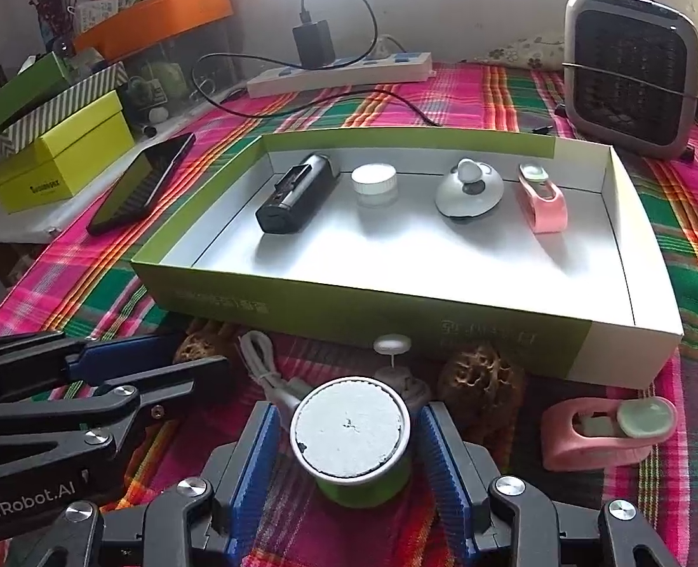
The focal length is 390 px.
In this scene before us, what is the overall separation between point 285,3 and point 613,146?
573 millimetres

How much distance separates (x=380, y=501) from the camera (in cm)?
11.0

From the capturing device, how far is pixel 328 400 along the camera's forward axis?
110mm

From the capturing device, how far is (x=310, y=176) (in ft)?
0.764

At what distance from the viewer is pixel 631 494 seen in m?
0.092

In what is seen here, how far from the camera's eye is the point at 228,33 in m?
0.595

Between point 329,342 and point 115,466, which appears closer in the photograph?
point 115,466

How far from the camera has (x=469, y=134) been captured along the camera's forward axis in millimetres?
220

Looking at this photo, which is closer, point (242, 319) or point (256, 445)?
point (256, 445)

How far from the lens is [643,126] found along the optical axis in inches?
8.86

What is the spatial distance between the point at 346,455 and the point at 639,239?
156mm

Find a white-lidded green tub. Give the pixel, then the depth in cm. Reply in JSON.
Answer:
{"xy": [352, 436], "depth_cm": 10.1}

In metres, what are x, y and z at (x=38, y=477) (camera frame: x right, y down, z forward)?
(-0.074, 0.044, 0.062)

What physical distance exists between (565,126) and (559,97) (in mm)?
107

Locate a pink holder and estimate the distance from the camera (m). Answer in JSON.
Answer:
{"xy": [596, 434], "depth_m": 0.095}

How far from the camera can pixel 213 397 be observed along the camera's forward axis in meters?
0.137

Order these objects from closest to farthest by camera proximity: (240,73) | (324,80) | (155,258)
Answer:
(155,258) < (324,80) < (240,73)

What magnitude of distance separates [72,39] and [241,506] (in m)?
0.840

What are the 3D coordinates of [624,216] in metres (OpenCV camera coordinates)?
(0.141, -0.038, 0.163)
